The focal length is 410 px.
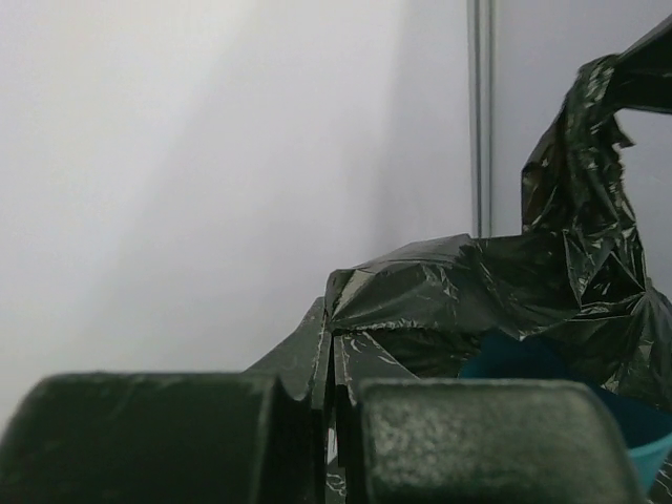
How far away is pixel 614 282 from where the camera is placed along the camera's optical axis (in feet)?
0.878

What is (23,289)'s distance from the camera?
1.033 feet

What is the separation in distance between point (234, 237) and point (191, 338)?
114 mm

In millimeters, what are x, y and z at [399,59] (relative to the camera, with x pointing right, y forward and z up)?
(83, 546, 264)

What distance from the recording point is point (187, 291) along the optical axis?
410mm

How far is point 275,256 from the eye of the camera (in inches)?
18.81

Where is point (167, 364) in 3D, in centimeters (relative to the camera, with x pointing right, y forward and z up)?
(-17.2, 41.2, -11.0)

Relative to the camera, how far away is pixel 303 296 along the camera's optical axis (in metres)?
0.525

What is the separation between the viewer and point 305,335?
0.105m

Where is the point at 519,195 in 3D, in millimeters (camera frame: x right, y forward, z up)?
(326, 731, 108)

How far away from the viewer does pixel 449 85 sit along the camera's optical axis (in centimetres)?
63.5

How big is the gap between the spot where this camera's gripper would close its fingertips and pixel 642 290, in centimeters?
22.6

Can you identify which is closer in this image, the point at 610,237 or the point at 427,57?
the point at 610,237

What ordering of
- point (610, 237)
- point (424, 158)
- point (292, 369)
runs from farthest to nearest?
point (424, 158) → point (610, 237) → point (292, 369)

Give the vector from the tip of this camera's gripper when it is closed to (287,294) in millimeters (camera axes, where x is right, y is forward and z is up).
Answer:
(-60, 355, -28)

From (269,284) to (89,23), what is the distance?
0.293 meters

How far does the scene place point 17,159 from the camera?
29.6 centimetres

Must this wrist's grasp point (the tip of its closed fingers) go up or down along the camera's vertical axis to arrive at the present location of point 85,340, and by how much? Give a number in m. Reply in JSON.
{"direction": "down", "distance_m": 0.055}

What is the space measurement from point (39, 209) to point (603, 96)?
42.6cm

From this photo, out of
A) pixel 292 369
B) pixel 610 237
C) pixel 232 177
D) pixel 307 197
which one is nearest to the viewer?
pixel 292 369

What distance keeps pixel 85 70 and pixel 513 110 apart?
1.993 feet

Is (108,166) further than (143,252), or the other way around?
(143,252)

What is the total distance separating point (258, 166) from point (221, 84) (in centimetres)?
8.8

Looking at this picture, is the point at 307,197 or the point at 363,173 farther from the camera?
the point at 363,173

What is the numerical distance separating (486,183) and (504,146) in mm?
72

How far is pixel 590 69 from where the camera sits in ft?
0.951

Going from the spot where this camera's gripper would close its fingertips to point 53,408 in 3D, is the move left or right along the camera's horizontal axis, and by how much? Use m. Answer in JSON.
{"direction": "left", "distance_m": 0.021}
